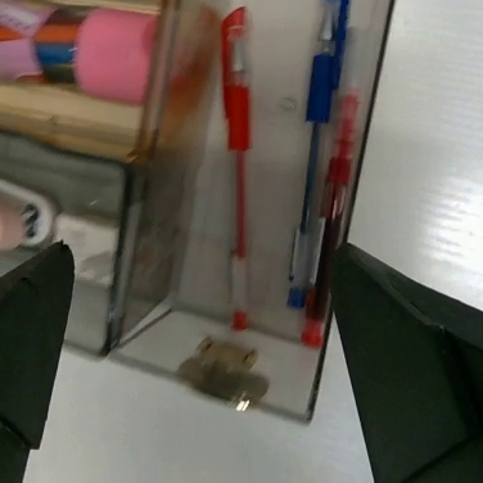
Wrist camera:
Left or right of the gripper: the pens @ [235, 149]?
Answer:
right
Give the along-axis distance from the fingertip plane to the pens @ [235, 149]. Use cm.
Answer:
9 cm
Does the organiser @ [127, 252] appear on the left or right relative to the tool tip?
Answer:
left
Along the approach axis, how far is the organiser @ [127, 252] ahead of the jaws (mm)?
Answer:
24 mm
